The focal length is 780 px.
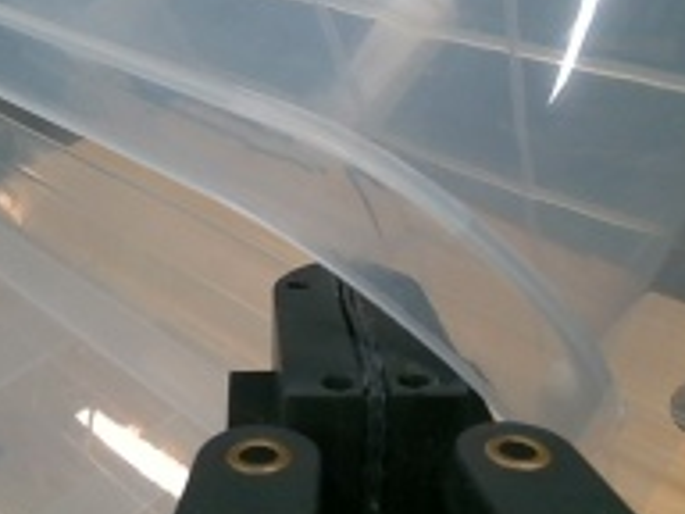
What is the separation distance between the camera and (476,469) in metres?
0.07

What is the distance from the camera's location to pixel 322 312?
0.10 meters

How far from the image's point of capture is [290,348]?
0.09 metres

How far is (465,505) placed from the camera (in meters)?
0.07

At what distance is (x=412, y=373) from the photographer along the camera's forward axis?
8.6 centimetres

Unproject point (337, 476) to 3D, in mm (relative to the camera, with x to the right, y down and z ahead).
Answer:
(-1, 23, 81)

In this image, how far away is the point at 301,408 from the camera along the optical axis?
0.08m

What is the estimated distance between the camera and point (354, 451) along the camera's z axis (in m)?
0.08

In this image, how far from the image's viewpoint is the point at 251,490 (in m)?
0.07

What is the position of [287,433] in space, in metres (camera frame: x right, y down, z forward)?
(-0.005, 0.017, 0.074)

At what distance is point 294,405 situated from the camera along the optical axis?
3.16 inches

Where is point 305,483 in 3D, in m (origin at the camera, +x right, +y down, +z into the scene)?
(-0.003, 0.019, 0.066)
